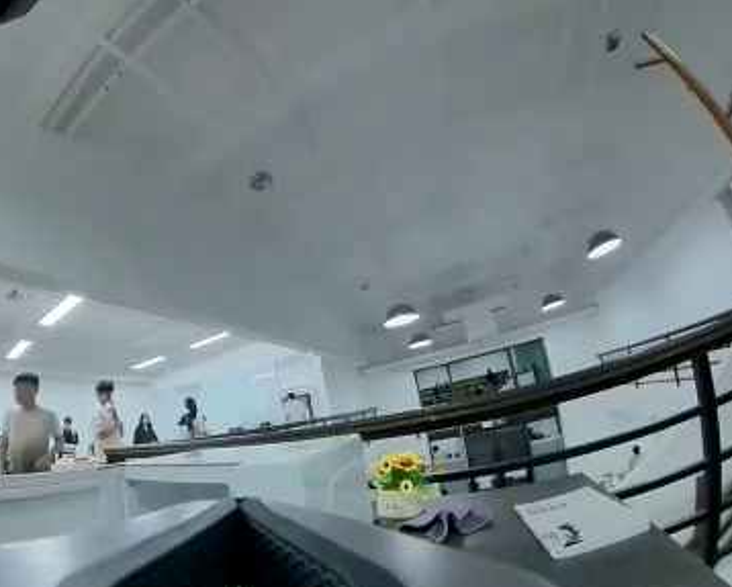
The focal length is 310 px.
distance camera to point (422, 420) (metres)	1.0
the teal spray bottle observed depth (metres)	Not in the image
